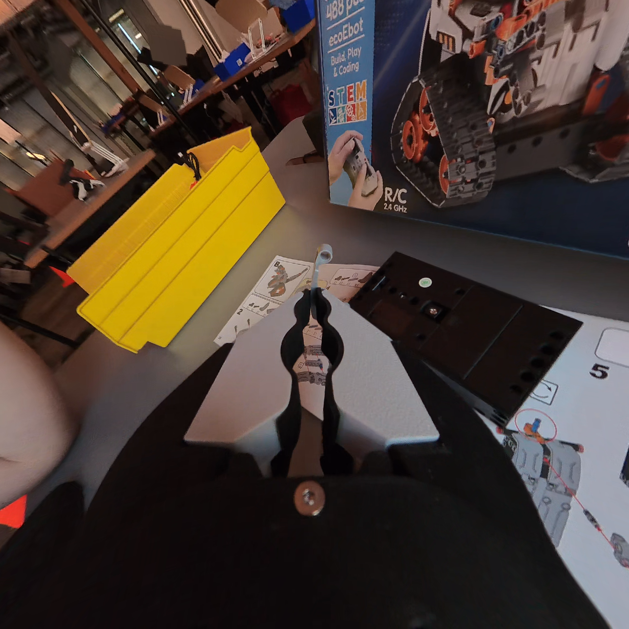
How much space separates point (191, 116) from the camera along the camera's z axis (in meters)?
2.911

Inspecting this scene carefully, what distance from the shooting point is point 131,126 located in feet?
16.056

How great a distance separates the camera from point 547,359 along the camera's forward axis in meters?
0.117

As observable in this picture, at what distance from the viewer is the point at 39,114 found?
15.443 ft

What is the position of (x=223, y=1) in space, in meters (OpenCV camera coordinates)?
(-0.579, -1.991, 1.681)

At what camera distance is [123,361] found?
1.219 ft

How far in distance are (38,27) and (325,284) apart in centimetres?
785.6

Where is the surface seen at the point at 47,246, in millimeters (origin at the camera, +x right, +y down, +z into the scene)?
(-1147, -294, 1135)

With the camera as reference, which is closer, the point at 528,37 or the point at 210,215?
the point at 528,37

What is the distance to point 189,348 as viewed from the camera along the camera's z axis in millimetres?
311

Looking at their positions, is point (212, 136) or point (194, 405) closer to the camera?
point (194, 405)

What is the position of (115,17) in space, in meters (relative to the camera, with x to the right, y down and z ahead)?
(-3.555, -5.305, 4.714)

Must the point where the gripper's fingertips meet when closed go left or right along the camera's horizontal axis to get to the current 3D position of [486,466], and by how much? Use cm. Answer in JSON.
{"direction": "right", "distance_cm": 4.0}

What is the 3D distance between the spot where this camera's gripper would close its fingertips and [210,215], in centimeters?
23.3

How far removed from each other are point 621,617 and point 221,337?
11.71 inches

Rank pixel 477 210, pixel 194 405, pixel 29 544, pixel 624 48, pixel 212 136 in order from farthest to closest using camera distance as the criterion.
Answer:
pixel 212 136, pixel 29 544, pixel 477 210, pixel 624 48, pixel 194 405

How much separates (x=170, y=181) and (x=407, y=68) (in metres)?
0.422

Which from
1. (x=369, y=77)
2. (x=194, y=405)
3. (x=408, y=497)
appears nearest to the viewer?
(x=408, y=497)

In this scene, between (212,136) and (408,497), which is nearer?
(408,497)

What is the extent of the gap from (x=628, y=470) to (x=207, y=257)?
372mm

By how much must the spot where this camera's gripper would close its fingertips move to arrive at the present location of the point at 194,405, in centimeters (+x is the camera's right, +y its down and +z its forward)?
(-3.2, 3.8, -8.0)

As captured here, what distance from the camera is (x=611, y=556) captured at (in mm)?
96

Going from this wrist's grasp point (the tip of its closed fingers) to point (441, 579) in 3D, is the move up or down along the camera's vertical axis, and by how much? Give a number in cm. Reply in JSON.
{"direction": "down", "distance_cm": 5.4}

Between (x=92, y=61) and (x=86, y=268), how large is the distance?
297.76 inches

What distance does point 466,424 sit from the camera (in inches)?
2.65

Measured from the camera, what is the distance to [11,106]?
14.594 feet

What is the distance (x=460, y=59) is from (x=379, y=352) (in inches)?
6.56
